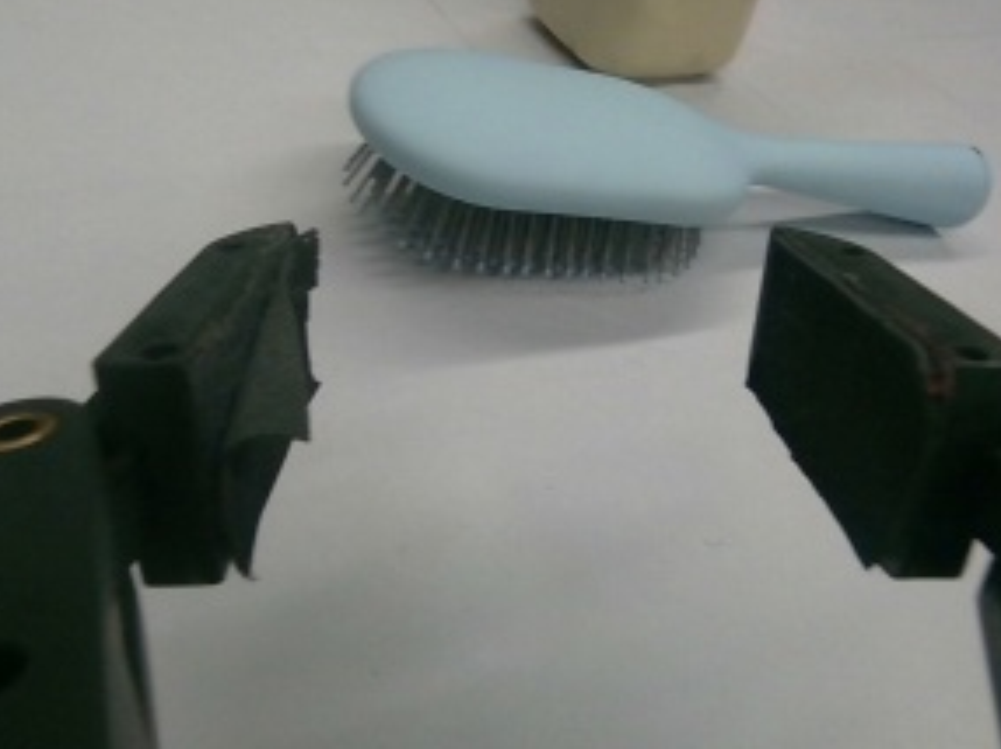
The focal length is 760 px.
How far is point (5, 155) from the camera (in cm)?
21.7
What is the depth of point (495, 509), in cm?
16.4
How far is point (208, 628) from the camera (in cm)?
13.5
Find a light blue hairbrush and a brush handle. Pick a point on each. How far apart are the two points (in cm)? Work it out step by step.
Light blue hairbrush: at (537, 166), depth ≈ 19.0 cm
Brush handle: at (918, 180), depth ≈ 25.8 cm
Difference across the image ≈ 13.4 cm
Depth difference = 25.8 - 19.0 = 6.8 cm
Distance = √(difference across the image² + depth difference²) = √(13.4² + 6.8²) = 15.0 cm
